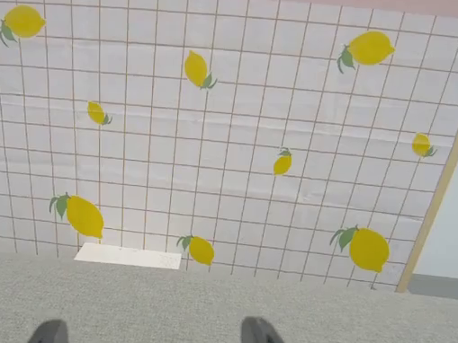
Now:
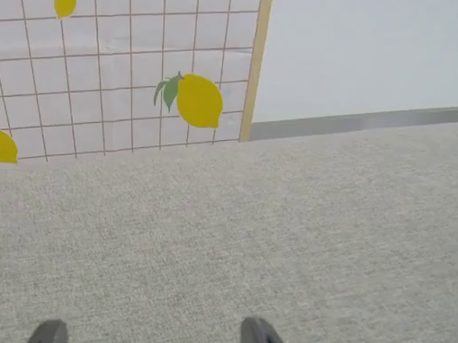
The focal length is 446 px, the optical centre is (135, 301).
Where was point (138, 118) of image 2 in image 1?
[313, 252]
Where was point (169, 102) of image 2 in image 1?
[343, 245]
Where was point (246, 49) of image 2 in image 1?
[418, 218]
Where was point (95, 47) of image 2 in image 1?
[295, 197]
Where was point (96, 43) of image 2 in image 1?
[296, 195]
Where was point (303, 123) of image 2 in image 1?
out of view
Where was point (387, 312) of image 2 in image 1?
out of view
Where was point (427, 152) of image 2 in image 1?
out of view
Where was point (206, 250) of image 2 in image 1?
out of view
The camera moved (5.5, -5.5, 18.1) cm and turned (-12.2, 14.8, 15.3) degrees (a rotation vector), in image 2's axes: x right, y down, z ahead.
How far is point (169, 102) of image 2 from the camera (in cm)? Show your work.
Match in image 1: (343, 245)
Lens distortion: small
Without the rotation = (343, 245) rotated by (12.2, -14.8, -15.3) degrees = (191, 115)
Parallax in x = 191 - 169 = 22 px
Pixels from centre = 191 - 135 = 56 px
Depth = (focal length * move right - pixels from centre * move ahead) / parallax = (446 * 5.5 - 56 * 18.1) / 22 = (2453 - 1013.6) / 22 = 1439.4 / 22 = 65.4 cm
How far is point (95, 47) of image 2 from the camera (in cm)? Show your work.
Match in image 1: (295, 197)
Lens distortion: small
Without the rotation = (295, 197) rotated by (12.2, -14.8, -15.3) degrees = (136, 73)
Parallax in x = 136 - 95 = 41 px
Pixels from centre = 136 - 135 = 1 px
Depth = (focal length * move right - pixels from centre * move ahead) / parallax = (446 * 5.5 - 1 * 18.1) / 41 = (2453 - 18.1) / 41 = 2434.9 / 41 = 59.4 cm
